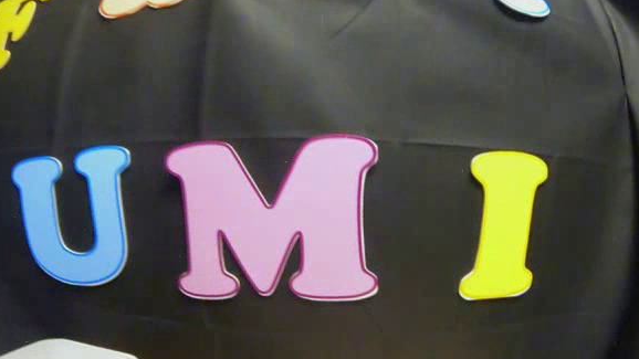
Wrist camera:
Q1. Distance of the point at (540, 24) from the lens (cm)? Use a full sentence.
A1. The point at (540, 24) has a depth from the camera of 56.4 cm.

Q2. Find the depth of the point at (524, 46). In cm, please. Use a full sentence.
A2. The point at (524, 46) lies at roughly 56.0 cm from the camera.

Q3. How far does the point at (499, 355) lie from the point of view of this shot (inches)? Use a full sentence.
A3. From where the picture was taken, the point at (499, 355) is about 22.4 in away.

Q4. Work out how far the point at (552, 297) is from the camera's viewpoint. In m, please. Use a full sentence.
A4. From the lens, the point at (552, 297) is about 0.559 m away.

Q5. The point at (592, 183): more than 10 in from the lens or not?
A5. Yep.

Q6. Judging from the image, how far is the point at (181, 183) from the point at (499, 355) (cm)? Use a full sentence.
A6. The estimated distance from the point at (499, 355) to the point at (181, 183) is 71.5 cm.

